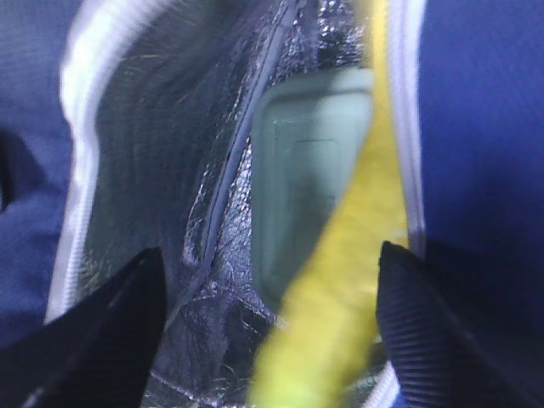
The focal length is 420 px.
Prompt: Estimate the distance that separates pixel column 504, row 389 and pixel column 298, row 51.
(A) 0.223m (B) 0.489m
Response: (A)

Prompt: In this photo, does pixel column 275, row 172 lie less than 0.15m from the point the shot was taken from?
(A) Yes (B) No
Response: (B)

Prompt: How far does the camera sit from pixel column 439, row 180?
(A) 0.102m (B) 0.060m
Response: (A)

